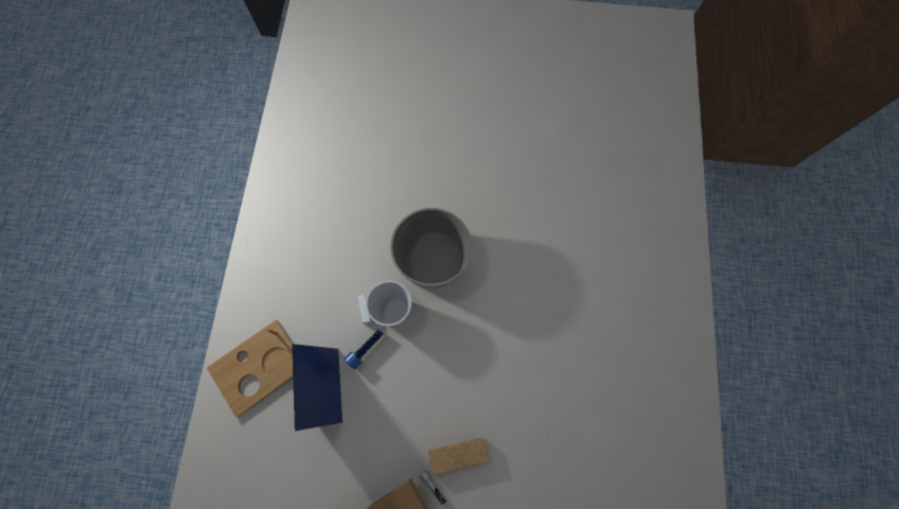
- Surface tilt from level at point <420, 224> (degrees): 81
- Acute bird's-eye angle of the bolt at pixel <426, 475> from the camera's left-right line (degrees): 51
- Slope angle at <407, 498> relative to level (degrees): 14
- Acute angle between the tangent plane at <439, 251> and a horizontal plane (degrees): 0
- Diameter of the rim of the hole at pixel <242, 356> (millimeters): 22
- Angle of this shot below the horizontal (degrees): 73
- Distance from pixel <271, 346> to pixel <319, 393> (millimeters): 153
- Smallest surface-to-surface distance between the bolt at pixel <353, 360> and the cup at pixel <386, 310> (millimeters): 13
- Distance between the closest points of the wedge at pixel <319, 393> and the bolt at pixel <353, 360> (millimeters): 16
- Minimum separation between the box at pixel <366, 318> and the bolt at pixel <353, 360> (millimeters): 18
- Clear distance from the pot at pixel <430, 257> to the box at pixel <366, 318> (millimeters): 84
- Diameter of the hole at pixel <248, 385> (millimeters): 40
